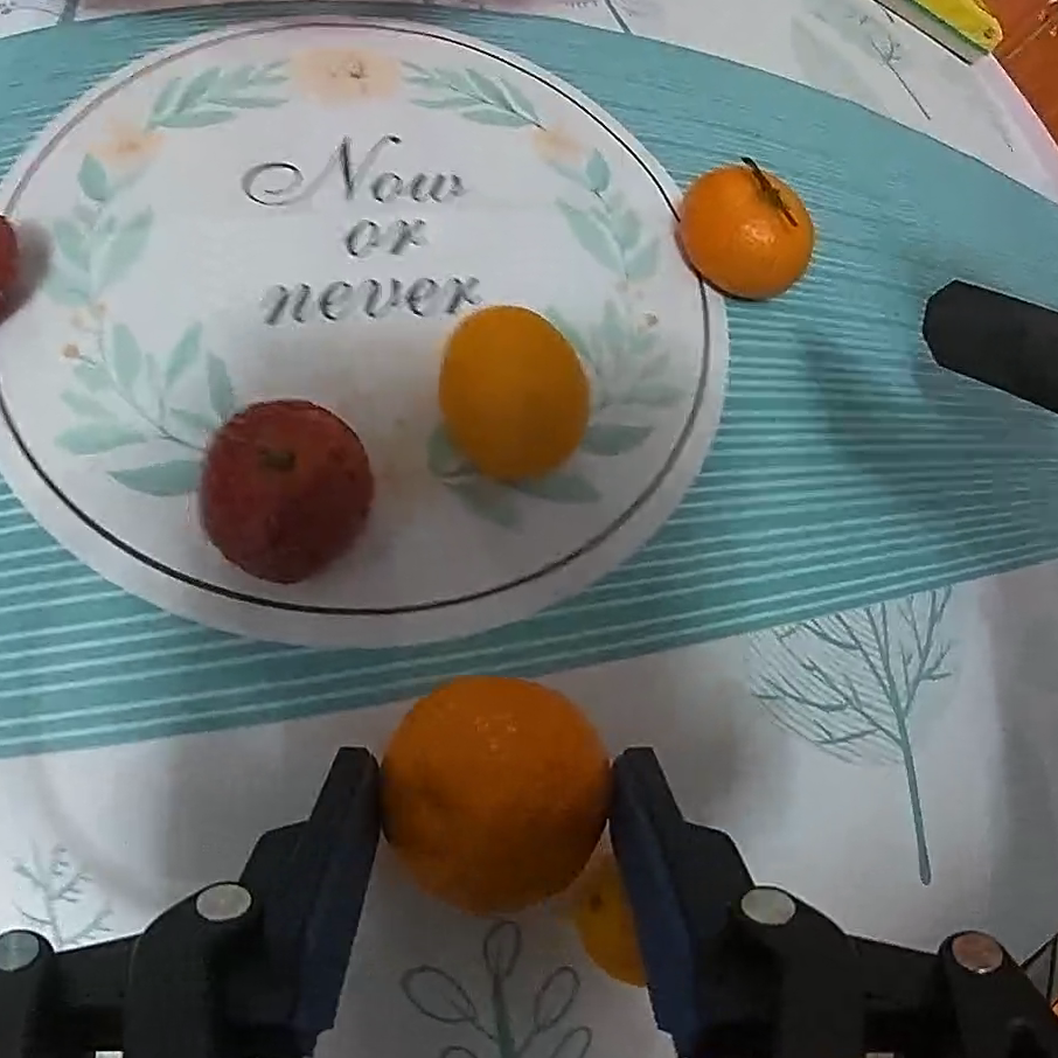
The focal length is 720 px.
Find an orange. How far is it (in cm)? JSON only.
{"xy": [495, 791], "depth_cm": 10.5}
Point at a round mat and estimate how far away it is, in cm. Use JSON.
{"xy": [349, 148], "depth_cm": 16.7}
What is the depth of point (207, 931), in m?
0.070
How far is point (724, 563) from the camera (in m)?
0.169
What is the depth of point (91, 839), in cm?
11.8
